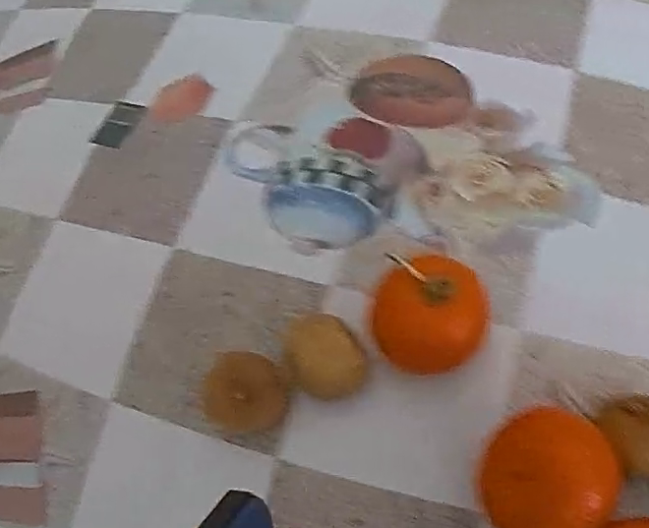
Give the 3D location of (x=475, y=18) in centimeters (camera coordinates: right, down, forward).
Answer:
(6.3, -11.6, 26.0)

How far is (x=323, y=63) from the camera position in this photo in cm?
26.2

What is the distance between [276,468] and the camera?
18.5 cm

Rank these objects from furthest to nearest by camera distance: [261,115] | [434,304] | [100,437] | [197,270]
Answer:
1. [261,115]
2. [197,270]
3. [100,437]
4. [434,304]

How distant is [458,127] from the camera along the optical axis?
0.233 m

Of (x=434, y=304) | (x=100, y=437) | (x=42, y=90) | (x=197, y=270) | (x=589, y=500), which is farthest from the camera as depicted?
(x=42, y=90)

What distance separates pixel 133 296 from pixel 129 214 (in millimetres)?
37

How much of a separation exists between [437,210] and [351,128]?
2.09 inches

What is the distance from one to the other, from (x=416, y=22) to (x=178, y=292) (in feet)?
0.521

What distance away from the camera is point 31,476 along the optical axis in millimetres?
198

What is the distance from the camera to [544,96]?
23.3 centimetres

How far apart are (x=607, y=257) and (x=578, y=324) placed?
0.029 meters

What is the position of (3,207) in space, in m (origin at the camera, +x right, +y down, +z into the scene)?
(-0.158, -0.029, 0.262)

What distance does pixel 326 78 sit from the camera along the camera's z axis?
0.843 feet

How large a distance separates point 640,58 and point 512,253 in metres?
0.121

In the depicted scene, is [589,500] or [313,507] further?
[313,507]

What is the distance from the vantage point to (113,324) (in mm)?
220

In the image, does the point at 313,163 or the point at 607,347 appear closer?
the point at 607,347

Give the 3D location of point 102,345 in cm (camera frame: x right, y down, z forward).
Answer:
(-8.6, 2.8, 21.7)

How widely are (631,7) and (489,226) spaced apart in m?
0.150

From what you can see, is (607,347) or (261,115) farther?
(261,115)

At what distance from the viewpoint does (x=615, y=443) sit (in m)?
0.150

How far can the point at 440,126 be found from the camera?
23.5 cm
